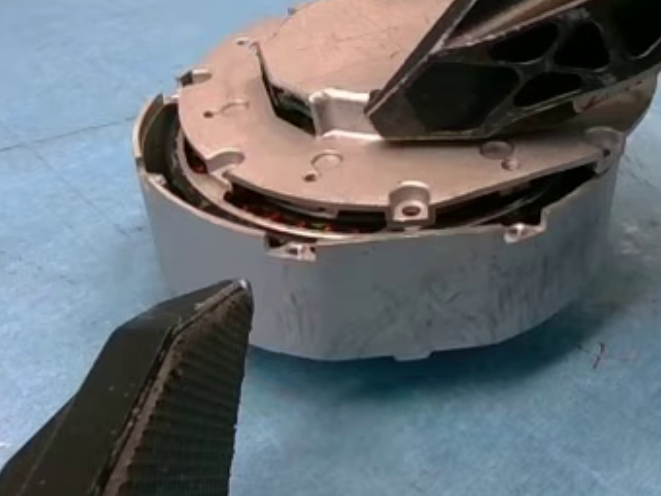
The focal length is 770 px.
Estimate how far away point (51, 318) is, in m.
0.143
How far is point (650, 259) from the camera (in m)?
0.159
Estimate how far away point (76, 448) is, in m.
0.066
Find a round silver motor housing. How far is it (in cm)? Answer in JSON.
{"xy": [376, 248], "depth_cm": 11.3}
